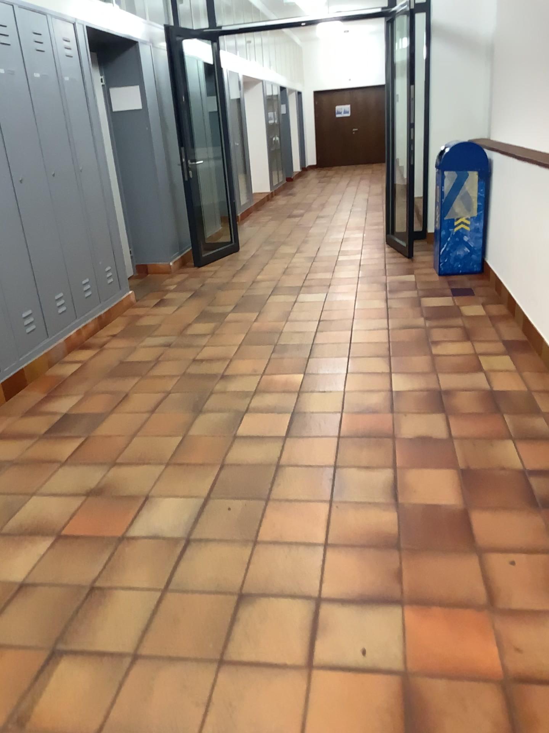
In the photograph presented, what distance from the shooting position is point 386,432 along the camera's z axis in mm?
2783

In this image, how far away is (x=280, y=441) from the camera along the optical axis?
2.78 meters

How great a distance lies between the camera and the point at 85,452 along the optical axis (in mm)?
2828

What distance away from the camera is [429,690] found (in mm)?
1518

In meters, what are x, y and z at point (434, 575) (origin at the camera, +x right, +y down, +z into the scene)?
(0.51, 0.68, 1.90)

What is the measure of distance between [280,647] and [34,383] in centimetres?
252

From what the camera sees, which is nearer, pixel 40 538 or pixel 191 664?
pixel 191 664

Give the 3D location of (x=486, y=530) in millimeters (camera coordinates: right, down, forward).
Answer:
(735, 590, 2092)

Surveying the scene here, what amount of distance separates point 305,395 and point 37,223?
2035mm

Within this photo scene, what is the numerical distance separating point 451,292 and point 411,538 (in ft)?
10.2

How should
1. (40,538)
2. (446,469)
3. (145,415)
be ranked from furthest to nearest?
(145,415)
(446,469)
(40,538)

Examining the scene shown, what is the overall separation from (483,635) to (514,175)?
344cm

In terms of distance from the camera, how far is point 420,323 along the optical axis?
13.6ft

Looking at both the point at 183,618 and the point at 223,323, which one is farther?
the point at 223,323

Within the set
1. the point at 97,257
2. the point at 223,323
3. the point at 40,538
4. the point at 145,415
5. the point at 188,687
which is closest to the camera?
the point at 188,687

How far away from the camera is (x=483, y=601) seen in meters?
1.78

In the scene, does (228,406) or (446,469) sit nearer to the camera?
(446,469)

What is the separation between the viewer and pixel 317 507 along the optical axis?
229cm

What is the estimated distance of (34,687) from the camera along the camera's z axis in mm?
1612

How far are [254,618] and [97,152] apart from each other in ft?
13.2

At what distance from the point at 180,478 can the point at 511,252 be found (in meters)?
3.04

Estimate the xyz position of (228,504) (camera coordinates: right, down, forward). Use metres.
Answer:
(-0.17, 0.56, 2.35)

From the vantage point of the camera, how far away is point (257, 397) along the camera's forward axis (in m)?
3.23
